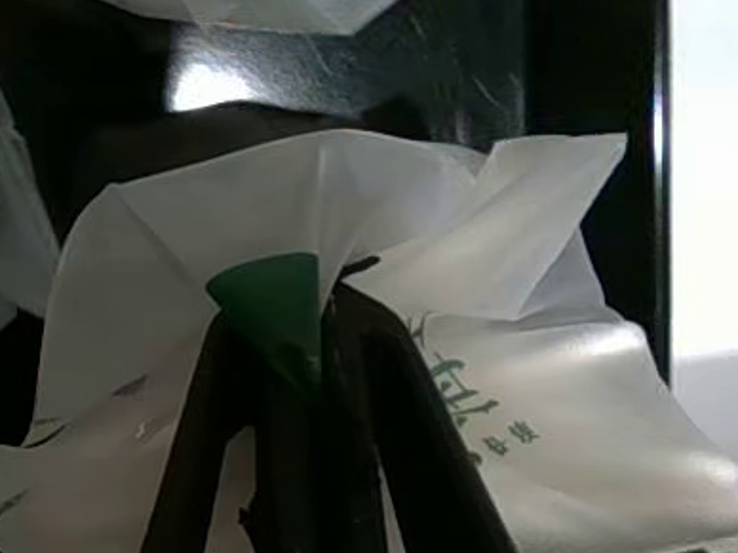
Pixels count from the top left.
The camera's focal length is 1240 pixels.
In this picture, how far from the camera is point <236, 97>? around 18.7 centimeters
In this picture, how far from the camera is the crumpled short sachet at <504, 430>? around 14.7 centimeters
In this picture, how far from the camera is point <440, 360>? around 14.9 centimeters
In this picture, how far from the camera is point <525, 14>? around 19.4 centimeters
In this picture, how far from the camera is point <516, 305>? around 15.4 centimeters
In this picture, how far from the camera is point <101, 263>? around 14.1 centimeters
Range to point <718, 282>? around 34.2 centimeters
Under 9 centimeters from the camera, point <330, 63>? nope
